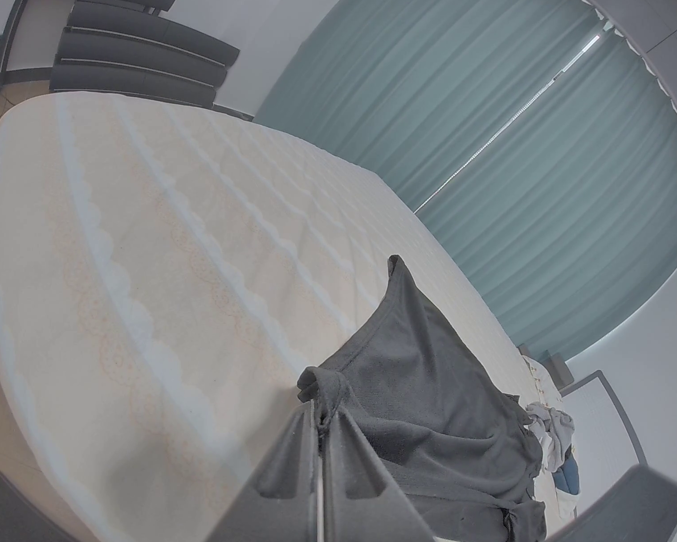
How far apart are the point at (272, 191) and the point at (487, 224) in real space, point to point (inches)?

Approximately 61.7 in.

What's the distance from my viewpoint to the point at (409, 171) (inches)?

Approximately 59.6 in.

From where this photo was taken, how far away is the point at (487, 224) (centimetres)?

Approximately 140.5 cm.

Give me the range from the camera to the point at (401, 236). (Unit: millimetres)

Approximately 627 mm.

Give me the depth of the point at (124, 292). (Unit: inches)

Approximately 3.9 in.

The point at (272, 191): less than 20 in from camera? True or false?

True.

